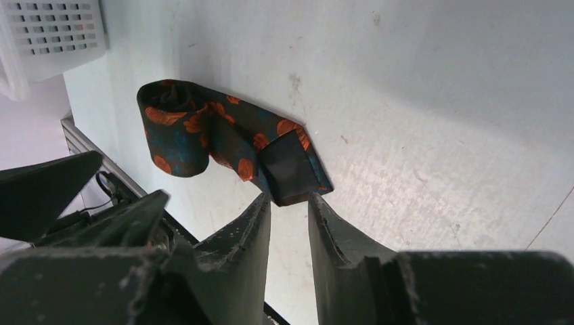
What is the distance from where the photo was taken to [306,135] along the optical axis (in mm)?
224

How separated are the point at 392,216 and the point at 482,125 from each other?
0.272ft

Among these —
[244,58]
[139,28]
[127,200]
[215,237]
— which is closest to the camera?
[215,237]

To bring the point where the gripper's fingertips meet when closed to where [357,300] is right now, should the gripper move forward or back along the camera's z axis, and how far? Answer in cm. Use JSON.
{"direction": "back", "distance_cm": 9.7}

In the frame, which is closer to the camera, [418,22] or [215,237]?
[215,237]

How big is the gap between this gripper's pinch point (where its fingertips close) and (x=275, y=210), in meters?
0.13

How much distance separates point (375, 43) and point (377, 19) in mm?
13

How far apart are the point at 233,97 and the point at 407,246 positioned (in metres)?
0.18

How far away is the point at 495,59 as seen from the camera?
0.14 meters

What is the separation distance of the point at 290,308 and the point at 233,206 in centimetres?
13.1

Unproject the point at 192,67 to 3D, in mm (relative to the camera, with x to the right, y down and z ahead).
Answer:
(-95, -93, 284)

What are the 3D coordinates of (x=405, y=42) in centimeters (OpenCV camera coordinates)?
(6.4, -6.7, 16.1)

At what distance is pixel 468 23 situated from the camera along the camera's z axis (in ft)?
0.46

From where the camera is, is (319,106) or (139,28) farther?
(139,28)

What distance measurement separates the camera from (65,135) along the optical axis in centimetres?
64.1

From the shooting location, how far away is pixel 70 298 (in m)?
0.03

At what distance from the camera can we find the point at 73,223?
0.41 metres

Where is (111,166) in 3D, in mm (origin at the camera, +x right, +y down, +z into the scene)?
(-322, 7, 522)

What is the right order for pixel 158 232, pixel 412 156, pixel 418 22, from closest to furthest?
pixel 418 22 < pixel 412 156 < pixel 158 232

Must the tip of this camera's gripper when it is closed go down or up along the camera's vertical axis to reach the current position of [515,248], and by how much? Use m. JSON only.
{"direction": "down", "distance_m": 0.030}

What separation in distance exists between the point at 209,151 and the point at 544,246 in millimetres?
259

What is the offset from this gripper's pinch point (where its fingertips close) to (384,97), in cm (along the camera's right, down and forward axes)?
(5.9, -5.8, 2.9)

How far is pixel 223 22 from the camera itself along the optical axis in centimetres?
23.9

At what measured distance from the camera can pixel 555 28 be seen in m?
0.12

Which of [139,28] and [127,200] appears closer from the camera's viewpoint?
[139,28]

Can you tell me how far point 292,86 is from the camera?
21.8 cm

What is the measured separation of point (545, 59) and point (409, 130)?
0.223ft
